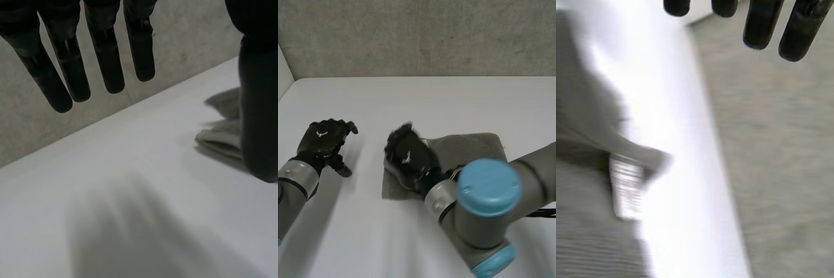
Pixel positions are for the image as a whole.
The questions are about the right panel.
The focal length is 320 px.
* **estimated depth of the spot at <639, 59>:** 464 mm.
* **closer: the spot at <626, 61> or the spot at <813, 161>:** The spot at <626, 61>.
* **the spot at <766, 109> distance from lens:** 736 mm.
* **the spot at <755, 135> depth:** 728 mm.
